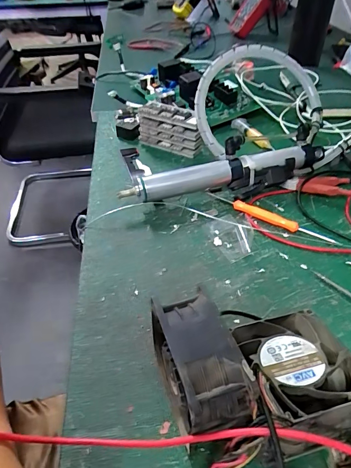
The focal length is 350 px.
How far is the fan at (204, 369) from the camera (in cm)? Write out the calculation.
Edge pixels: (199, 287), (242, 426)
Actual span ≈ 9.8 cm
Span in pixels = √((242 − 199)² + (426 − 287)²) = 145 px
Depth = focal length × actual span / span in pixels = 350 × 9.8 / 145 = 23.7 cm
